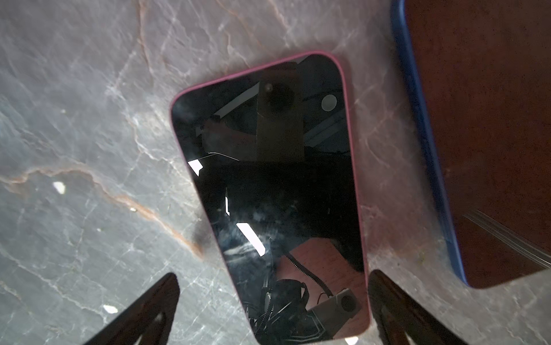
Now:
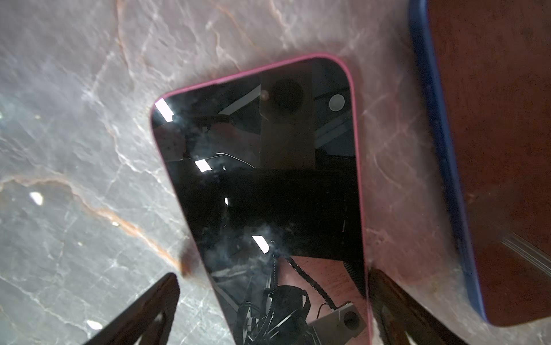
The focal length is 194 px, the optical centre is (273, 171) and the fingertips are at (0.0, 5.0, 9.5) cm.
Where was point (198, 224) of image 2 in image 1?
[211, 206]
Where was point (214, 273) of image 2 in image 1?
[227, 251]
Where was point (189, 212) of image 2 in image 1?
[203, 195]
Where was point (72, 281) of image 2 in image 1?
[90, 266]
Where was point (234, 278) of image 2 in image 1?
[245, 255]
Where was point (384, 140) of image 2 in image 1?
[373, 125]
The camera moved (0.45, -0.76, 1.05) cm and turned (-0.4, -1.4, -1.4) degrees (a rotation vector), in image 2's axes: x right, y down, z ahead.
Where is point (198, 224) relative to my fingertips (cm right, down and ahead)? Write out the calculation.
In image 1: (211, 206)
Lens distortion: small
Corrected for the turn = (211, 206) rotated by (0.4, 1.4, 1.4) degrees = (215, 203)
Parallax in y = 203 - 224 = -21 px
Pixels from centre = 203 - 171 = 32 px
Depth = (focal length × move down - pixels from centre × move ahead) / parallax = (194 × (-0.76) - 32 × 1.05) / (-21) = (-147.44 - 33.6) / (-21) = -181.04 / (-21) = 8.6 cm
Right of the camera ≈ -3.4 cm
Down from the camera ≈ 2.2 cm
Offset = (right, down, depth) - fingertips = (-3.4, 2.2, 8.6) - (0.0, 5.0, 9.5) = (-3.4, -2.8, -0.9) cm
Between the fingers? no
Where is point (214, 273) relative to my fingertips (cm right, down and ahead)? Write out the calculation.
In image 1: (227, 251)
Lens distortion: small
Corrected for the turn = (227, 251) rotated by (0.4, 1.4, 1.4) degrees = (230, 248)
Parallax in y = 248 - 273 = -25 px
Pixels from centre = 248 - 171 = 77 px
Depth = (focal length × move down - pixels from centre × move ahead) / parallax = (194 × (-0.76) - 77 × 1.05) / (-25) = (-147.44 - 80.85) / (-25) = -228.29 / (-25) = 9.1 cm
Right of the camera ≈ -2.8 cm
Down from the camera ≈ 4.5 cm
Offset = (right, down, depth) - fingertips = (-2.8, 4.5, 9.1) - (0.0, 5.0, 9.5) = (-2.8, -0.5, -0.4) cm
Between the fingers? maybe
